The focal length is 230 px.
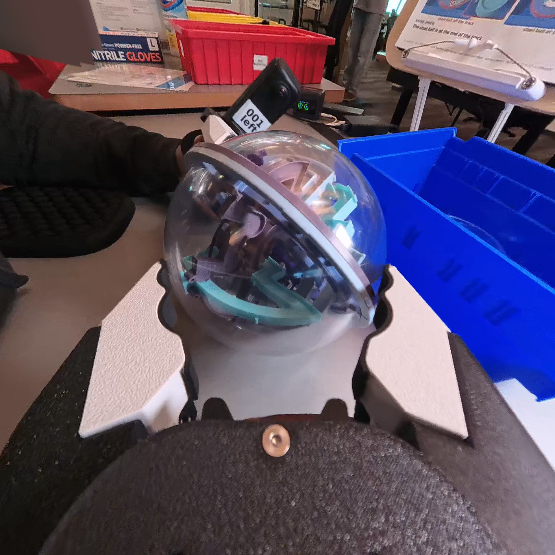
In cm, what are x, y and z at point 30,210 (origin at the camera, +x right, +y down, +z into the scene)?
(-30.1, -8.2, 28.4)

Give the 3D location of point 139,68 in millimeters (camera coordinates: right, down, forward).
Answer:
(-413, -624, 695)

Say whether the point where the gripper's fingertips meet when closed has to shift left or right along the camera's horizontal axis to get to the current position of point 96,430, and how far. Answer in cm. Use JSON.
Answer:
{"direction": "left", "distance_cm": 4.3}

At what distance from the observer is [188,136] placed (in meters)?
0.290

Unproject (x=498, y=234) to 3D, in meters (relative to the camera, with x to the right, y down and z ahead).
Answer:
(0.305, -0.059, 0.322)

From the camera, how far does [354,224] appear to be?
11.8 cm

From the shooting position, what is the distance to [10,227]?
26.3 centimetres

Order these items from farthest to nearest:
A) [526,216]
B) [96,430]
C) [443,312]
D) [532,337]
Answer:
[526,216], [443,312], [532,337], [96,430]

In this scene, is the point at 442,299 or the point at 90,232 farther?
the point at 90,232

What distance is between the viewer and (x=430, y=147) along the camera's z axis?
34.7cm

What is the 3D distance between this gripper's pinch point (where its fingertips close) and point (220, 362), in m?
0.113

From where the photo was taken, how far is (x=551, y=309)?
0.147 metres

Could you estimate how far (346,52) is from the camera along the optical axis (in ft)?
10.749

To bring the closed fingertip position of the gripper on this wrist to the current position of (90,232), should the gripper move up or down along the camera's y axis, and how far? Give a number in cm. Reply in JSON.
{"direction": "up", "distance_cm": 3.7}

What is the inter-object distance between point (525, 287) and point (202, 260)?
20.9 cm

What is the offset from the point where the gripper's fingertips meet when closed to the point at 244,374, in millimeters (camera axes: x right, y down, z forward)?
(-28, 97, 45)

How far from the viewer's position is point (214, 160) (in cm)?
11.1

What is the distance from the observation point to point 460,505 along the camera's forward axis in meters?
0.041

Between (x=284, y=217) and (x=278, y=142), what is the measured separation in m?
0.056

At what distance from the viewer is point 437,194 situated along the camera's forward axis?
37.9 centimetres

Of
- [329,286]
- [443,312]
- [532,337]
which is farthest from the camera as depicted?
[443,312]

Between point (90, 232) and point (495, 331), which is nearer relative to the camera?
point (495, 331)

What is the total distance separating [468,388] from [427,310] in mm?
33

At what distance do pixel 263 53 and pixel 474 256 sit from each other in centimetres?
75.9

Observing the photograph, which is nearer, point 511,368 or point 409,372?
point 409,372

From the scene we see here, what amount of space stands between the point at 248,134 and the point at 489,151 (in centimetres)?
35.9

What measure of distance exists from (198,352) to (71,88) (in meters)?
0.702
